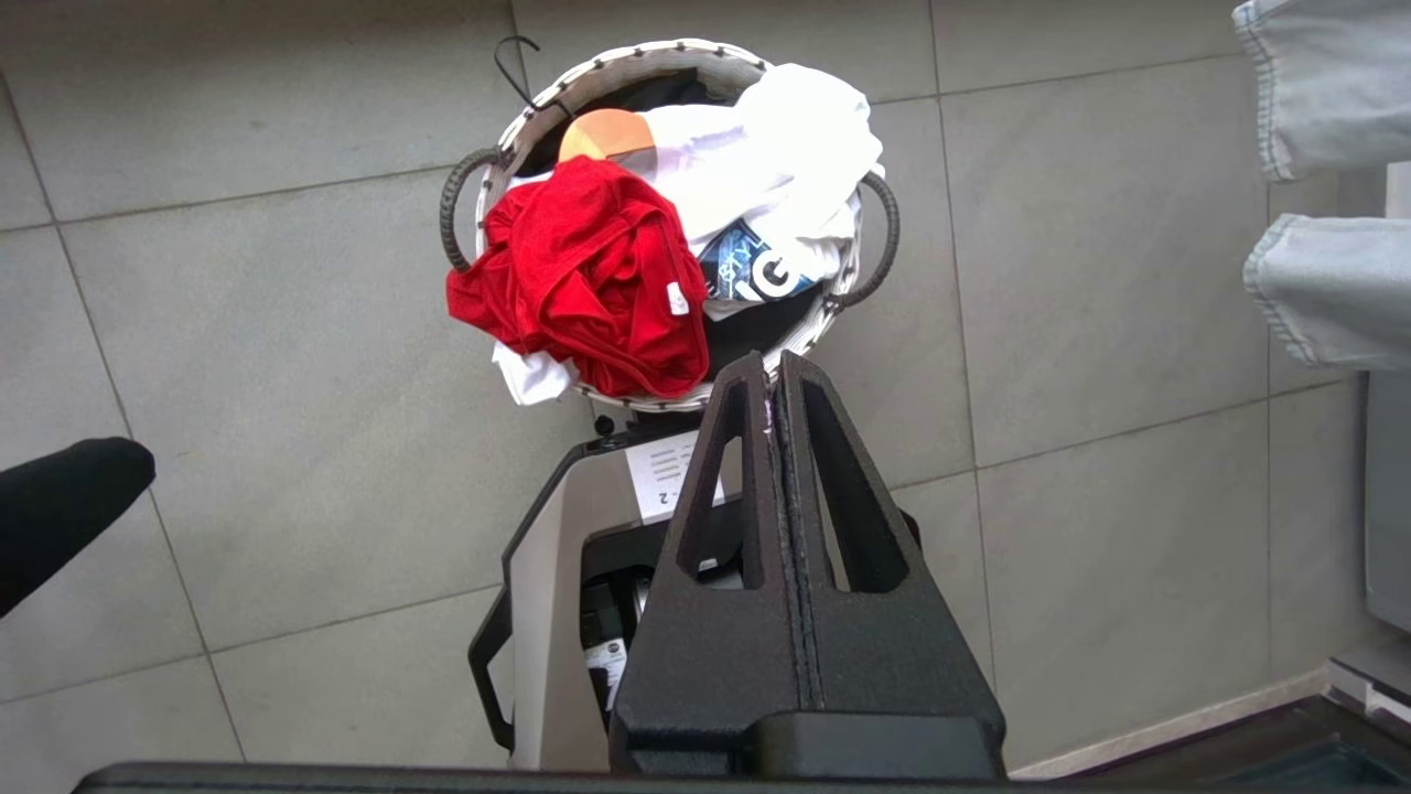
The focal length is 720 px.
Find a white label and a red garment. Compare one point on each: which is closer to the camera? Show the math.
White label: at (658, 459), depth: about 86.1 cm
Red garment: at (560, 290), depth: about 62.3 cm
Comparison: 62.3 < 86.1
Answer: red garment
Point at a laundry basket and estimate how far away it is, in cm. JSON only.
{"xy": [728, 67], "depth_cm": 70.5}
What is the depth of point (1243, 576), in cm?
144.7
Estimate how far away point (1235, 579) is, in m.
1.44
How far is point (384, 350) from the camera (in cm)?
103.5
